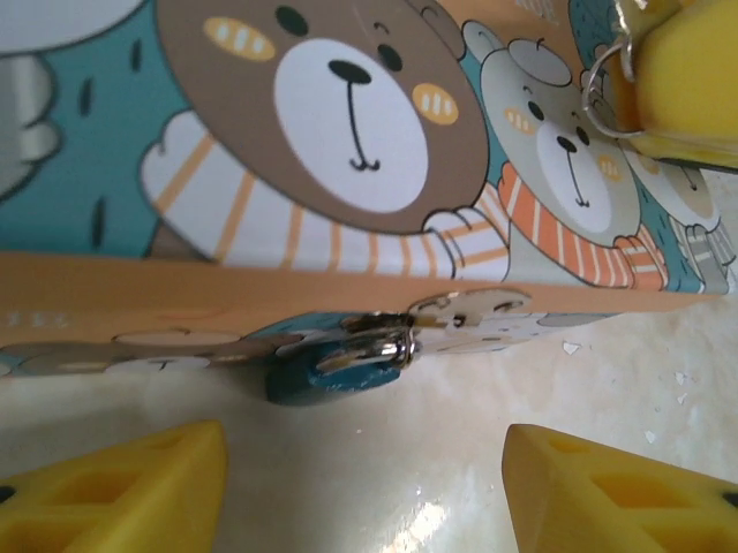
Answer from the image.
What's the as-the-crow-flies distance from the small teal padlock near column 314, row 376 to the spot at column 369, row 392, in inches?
Approximately 1.5 in.
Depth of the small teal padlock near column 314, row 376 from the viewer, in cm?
9.6 cm.
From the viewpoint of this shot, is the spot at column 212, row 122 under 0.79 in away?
No.
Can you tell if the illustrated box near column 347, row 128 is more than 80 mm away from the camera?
No.
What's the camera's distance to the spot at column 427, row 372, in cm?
I'd estimate 14.2 cm.
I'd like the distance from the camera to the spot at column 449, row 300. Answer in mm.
70 mm from the camera.
